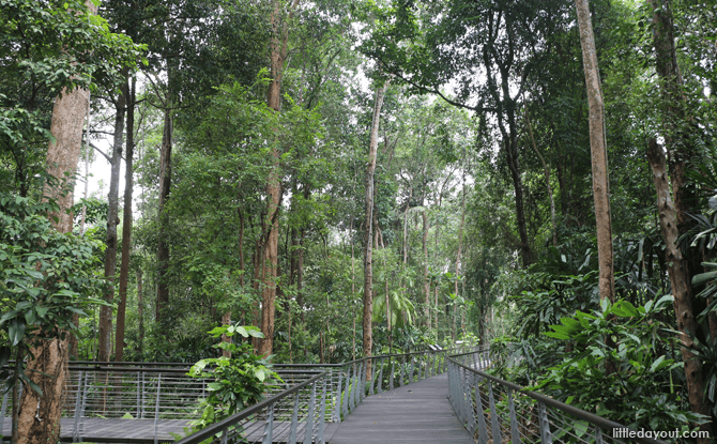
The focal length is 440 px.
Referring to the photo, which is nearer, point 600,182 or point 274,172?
point 600,182

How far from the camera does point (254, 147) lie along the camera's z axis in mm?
10312

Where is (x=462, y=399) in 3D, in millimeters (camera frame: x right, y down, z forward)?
(1563, 2661, 6605)

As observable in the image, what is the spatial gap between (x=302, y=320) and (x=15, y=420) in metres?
12.4

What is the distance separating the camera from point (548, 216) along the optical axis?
1209 cm

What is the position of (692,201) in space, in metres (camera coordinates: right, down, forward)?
(2.82, -0.17, 3.72)

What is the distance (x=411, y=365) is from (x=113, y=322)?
18987mm

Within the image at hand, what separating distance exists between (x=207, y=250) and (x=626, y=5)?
1164 centimetres

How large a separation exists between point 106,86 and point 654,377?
23.4 ft

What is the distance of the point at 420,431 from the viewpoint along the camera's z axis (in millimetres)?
6012

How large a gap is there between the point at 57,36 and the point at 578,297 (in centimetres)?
693

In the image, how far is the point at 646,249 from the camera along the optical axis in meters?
4.14

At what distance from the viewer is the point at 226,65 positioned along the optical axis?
1048 cm

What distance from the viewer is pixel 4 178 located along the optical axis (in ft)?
17.5

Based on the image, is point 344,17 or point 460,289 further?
point 460,289

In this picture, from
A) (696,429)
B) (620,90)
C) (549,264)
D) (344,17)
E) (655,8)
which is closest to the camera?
(696,429)

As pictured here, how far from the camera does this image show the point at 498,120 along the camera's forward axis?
35.1 feet

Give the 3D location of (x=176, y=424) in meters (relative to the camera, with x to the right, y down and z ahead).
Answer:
(-3.05, 3.38, 7.37)

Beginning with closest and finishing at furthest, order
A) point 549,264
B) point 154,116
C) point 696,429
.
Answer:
1. point 696,429
2. point 549,264
3. point 154,116

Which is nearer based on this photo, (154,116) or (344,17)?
(344,17)

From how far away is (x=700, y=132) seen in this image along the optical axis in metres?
3.91

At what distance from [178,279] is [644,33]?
1418 cm

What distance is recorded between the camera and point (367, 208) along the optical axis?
47.0 feet
